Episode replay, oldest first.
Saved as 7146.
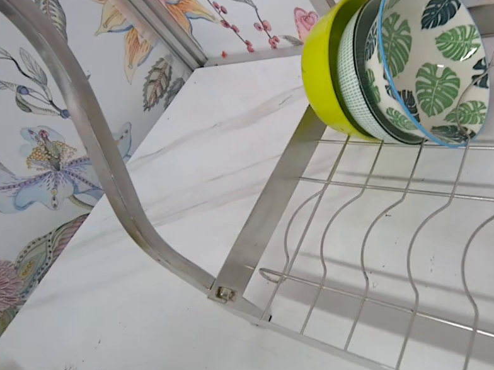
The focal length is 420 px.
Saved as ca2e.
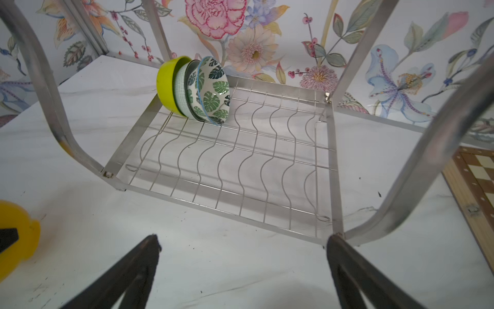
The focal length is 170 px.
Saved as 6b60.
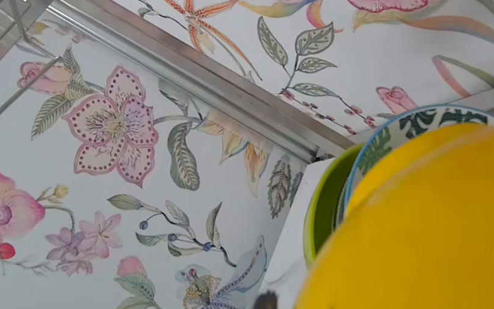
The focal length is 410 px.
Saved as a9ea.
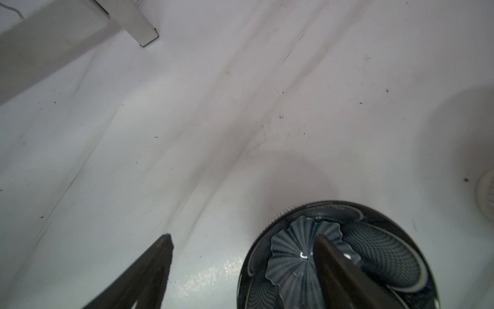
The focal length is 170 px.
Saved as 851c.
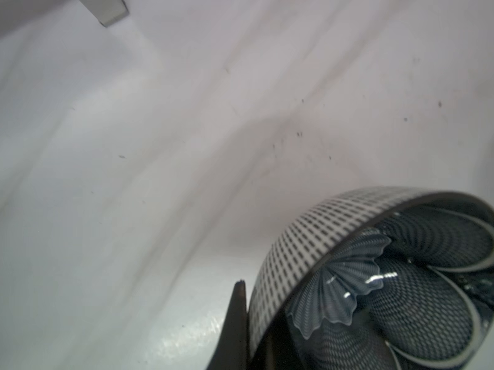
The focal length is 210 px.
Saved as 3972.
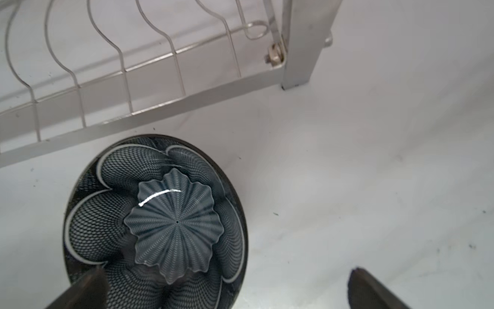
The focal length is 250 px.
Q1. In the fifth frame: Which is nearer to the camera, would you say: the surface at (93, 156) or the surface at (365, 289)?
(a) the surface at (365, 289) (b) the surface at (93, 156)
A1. a

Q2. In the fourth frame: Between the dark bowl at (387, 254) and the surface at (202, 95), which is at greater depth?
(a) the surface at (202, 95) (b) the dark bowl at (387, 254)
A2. a

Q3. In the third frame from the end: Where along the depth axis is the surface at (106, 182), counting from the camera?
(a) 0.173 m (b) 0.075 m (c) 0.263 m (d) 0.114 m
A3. a

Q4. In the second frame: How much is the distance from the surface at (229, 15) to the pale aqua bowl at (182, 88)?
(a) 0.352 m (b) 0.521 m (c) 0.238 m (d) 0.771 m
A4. c

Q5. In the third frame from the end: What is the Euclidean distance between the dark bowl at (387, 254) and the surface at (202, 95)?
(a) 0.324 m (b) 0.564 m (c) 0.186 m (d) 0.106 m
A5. c

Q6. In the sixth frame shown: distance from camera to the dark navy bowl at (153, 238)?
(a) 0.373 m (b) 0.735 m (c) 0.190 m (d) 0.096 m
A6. c

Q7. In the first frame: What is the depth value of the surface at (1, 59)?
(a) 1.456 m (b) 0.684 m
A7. b

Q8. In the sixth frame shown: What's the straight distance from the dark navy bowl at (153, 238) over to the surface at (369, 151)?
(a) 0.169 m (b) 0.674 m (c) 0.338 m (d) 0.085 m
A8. a

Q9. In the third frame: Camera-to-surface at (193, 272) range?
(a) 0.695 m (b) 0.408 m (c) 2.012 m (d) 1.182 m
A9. a

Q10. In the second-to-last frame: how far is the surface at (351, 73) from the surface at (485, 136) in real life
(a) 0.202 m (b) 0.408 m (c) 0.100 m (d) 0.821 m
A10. c

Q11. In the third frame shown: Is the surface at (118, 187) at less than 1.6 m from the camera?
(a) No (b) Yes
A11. b

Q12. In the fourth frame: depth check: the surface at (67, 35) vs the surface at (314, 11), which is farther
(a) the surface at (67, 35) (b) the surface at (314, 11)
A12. b

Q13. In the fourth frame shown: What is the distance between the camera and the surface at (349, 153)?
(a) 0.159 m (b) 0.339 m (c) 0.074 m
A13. a

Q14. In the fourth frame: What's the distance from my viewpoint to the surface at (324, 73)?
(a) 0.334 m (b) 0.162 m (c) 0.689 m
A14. b

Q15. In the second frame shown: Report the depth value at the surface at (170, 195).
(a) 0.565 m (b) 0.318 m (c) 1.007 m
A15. b

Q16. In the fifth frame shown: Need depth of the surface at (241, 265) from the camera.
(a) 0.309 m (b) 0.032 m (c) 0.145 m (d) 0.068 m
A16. c

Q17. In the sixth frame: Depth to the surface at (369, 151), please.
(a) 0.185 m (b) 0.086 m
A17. a

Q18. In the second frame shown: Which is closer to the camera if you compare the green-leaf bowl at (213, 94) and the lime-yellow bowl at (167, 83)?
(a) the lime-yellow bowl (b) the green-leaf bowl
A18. a

